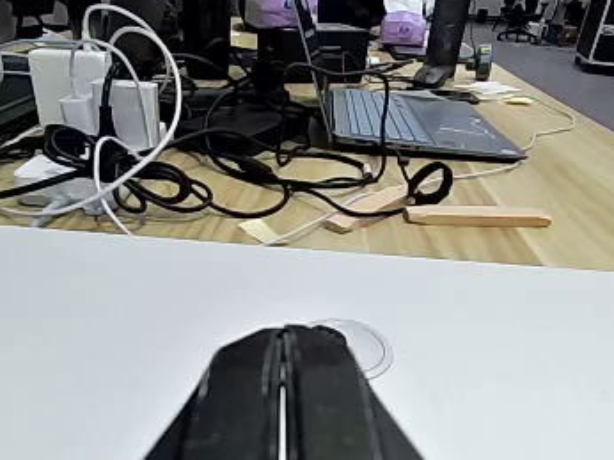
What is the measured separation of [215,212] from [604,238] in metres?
0.348

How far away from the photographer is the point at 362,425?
2.62 inches

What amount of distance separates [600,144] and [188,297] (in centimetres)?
70.3

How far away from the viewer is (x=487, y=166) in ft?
2.236

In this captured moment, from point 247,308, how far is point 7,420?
5.80 inches

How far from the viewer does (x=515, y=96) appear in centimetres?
110.6

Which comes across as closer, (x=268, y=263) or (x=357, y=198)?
(x=268, y=263)

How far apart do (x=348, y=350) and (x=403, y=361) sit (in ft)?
0.743

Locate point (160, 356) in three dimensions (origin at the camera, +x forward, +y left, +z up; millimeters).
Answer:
(282, 80, -68)

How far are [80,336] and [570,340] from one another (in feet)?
0.952

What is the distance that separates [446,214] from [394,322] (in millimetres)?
193

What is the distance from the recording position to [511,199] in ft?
1.887

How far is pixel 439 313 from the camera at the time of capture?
0.346 meters

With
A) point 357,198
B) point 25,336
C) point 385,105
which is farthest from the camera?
point 385,105

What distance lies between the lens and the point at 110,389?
10.07 inches

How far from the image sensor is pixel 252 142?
2.109ft

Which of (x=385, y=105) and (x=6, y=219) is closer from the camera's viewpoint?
(x=6, y=219)

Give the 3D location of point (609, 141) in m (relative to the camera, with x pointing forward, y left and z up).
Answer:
(0.828, -0.437, 0.124)

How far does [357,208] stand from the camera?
1.647 ft

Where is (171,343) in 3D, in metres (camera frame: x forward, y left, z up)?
(0.293, 0.076, -0.064)

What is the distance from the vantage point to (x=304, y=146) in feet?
2.260

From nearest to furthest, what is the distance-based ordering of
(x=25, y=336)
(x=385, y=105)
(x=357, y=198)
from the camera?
(x=25, y=336)
(x=357, y=198)
(x=385, y=105)
